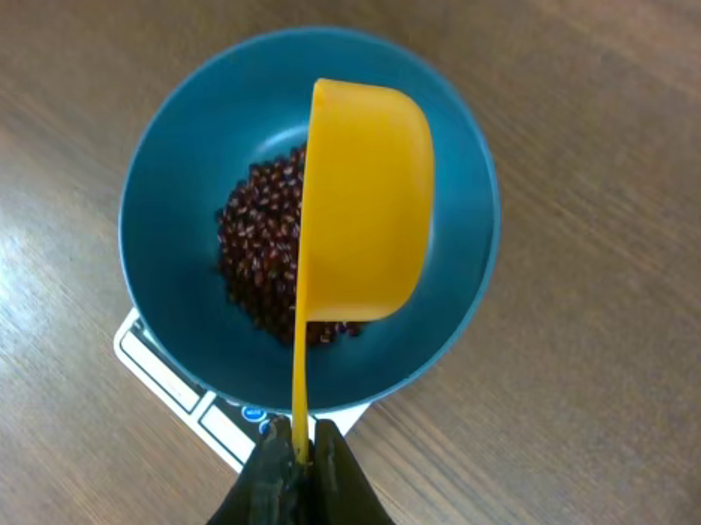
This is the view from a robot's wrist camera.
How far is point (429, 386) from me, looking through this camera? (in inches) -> 11.7 in.
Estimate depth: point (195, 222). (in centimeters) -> 26.2 cm.
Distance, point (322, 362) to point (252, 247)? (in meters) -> 0.074 m.
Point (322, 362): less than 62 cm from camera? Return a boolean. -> True
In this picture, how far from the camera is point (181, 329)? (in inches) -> 9.0 in.
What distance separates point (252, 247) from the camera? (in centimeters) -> 26.8 cm.
